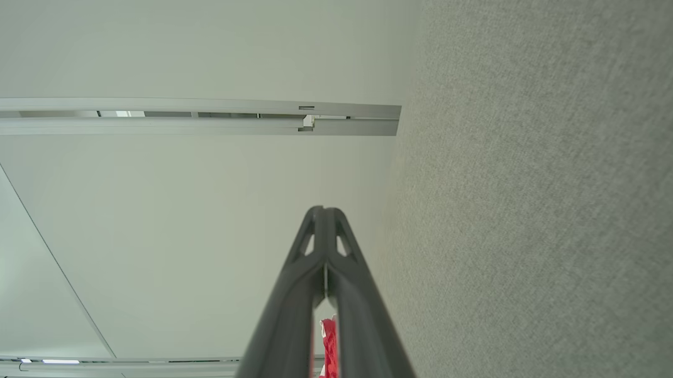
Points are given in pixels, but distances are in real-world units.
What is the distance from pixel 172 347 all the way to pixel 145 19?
1027 millimetres

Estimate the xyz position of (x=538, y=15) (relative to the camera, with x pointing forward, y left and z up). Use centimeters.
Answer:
(17.0, -10.8, 9.3)

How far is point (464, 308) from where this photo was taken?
9.46 inches

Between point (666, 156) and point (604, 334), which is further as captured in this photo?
point (604, 334)

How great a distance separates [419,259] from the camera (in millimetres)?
323

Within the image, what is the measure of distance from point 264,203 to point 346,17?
459 millimetres

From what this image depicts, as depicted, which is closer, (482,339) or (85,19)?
(482,339)

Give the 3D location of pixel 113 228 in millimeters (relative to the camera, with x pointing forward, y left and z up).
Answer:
(757, 572, -103)

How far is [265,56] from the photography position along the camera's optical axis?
0.640m

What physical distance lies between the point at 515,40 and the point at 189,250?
0.856 metres

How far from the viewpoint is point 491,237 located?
20.8 centimetres

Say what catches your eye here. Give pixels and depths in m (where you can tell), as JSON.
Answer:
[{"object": "garment", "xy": [329, 374]}, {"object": "desk", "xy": [573, 184], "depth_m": 0.150}]

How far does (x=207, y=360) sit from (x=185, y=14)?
1127 millimetres

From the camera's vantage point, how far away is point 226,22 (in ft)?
1.952

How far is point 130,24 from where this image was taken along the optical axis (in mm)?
556

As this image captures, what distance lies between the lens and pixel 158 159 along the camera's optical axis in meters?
0.681

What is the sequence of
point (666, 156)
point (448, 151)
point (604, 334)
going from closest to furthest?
point (666, 156) < point (604, 334) < point (448, 151)

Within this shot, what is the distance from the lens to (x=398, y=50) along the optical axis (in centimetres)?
65.7
